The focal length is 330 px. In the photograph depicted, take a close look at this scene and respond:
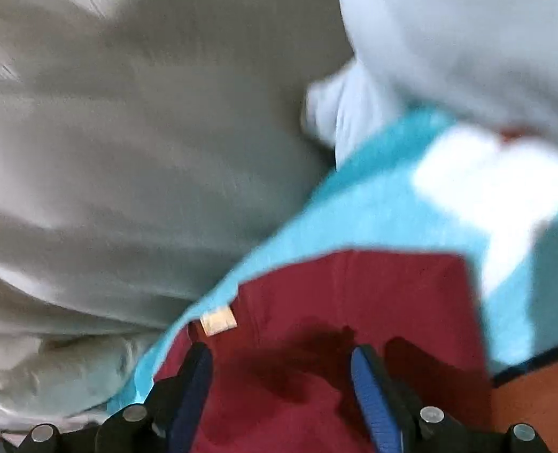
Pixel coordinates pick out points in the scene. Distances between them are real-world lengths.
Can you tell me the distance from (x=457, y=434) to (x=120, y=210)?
0.275 m

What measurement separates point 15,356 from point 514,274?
0.588 m

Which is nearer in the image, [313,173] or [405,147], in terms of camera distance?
[405,147]

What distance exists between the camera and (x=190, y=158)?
23.9 cm

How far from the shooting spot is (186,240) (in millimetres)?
324

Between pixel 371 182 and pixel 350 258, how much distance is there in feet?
0.143

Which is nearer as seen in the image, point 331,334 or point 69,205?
point 331,334

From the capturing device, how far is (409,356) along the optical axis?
0.135 metres

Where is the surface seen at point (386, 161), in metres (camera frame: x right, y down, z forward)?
(0.058, -0.036, 0.171)

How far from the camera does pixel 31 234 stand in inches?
9.52

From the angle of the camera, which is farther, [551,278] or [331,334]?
[331,334]

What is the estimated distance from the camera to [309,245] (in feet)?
0.675

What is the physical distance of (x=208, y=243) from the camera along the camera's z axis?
13.19 inches

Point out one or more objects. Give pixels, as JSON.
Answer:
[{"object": "pale blue soft toy", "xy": [526, 2]}]

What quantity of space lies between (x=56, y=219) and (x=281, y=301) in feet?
0.673

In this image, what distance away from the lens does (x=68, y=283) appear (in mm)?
326

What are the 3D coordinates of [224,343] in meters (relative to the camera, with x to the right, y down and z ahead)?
(-0.042, 0.089, 0.238)

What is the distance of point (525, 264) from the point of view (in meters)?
0.105
